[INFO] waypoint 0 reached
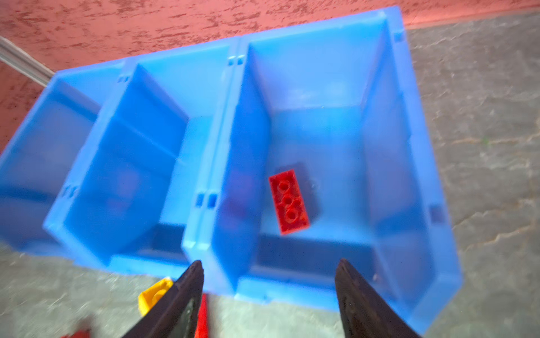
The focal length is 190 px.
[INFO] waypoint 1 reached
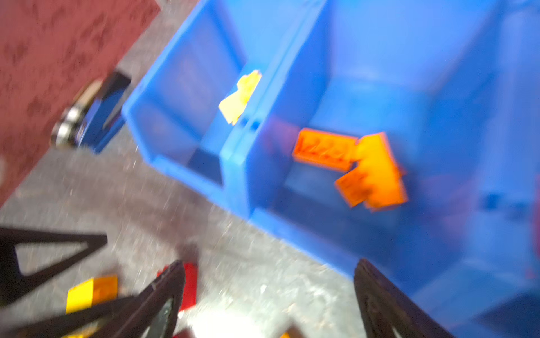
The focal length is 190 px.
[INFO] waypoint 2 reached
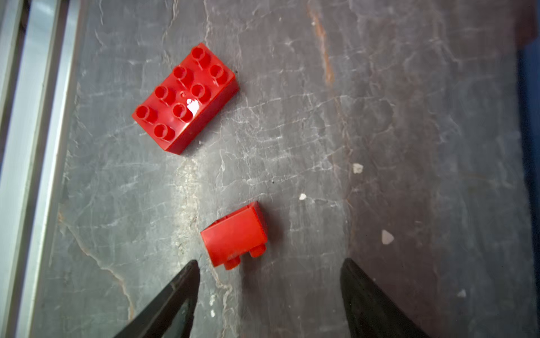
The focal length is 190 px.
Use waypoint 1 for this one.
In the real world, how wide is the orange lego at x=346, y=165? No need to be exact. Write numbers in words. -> Four centimetres
